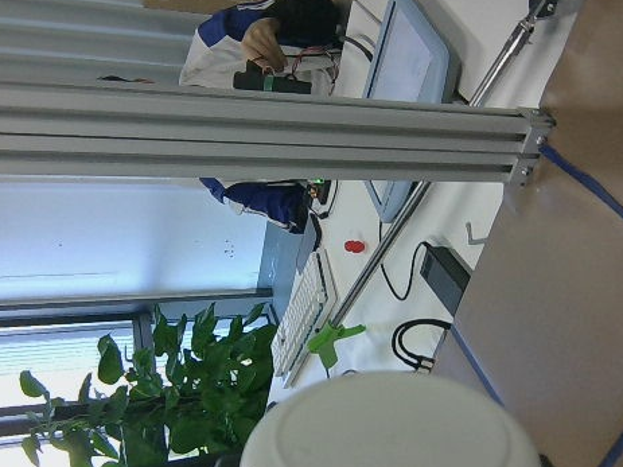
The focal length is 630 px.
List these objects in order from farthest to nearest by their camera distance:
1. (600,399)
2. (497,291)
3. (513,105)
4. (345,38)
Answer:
(345,38) > (513,105) > (497,291) > (600,399)

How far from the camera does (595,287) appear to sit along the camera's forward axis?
1.668ft

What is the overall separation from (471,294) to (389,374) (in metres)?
0.562

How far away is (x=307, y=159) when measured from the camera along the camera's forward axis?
0.497 meters

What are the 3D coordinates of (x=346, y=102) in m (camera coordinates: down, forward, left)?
(-0.102, 0.495, -0.028)

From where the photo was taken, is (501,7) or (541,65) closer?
(541,65)

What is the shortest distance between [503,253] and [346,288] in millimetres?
605

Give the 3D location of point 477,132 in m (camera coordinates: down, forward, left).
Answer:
(-0.086, 0.534, -0.141)

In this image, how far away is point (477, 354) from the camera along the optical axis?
0.669 metres

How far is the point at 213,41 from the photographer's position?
5.022 feet

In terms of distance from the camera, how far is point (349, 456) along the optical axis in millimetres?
114

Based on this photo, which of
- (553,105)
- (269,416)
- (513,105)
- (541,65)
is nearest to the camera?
(269,416)

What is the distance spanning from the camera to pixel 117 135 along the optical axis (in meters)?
0.440

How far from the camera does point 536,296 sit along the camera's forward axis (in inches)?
22.73

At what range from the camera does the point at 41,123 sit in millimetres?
421

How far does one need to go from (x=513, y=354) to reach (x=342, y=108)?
306mm

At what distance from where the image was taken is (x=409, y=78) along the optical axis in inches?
35.38

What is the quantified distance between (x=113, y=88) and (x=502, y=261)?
1.309 ft

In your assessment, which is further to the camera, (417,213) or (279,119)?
(417,213)

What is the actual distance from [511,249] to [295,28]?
0.999 metres

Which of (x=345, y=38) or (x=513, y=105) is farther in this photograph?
(x=345, y=38)

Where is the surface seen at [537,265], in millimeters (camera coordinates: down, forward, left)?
(30, 575, -210)

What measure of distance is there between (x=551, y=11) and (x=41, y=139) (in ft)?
1.652
